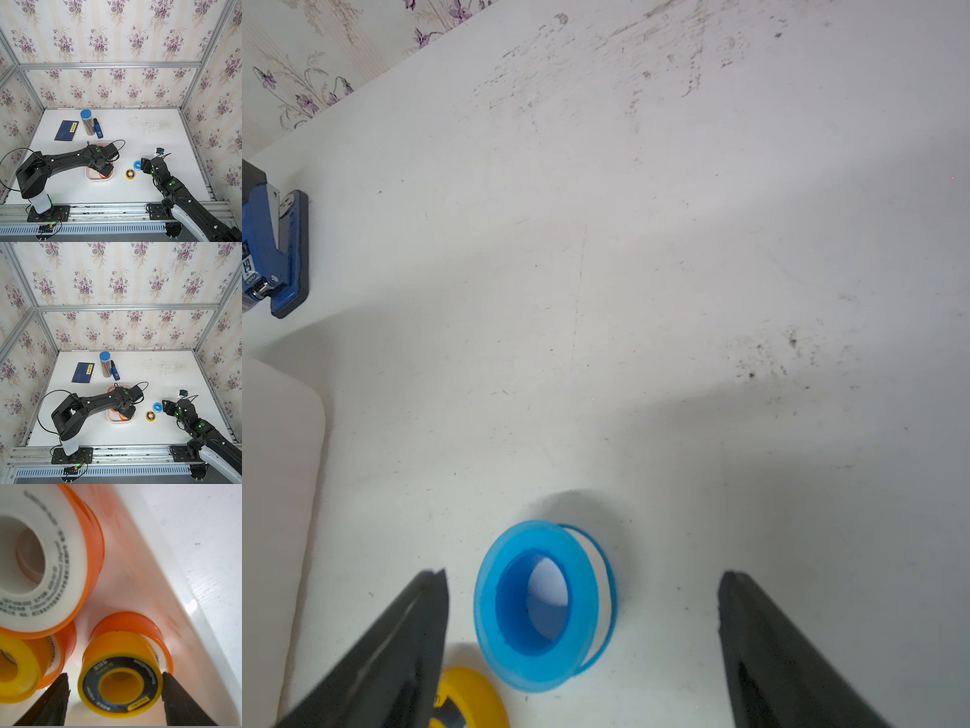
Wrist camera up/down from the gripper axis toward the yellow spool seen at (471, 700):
Down
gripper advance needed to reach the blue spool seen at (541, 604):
5.2 centimetres
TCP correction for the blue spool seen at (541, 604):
Left by 1.4 centimetres and down by 7.9 centimetres
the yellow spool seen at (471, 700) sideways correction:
Left by 4.1 centimetres
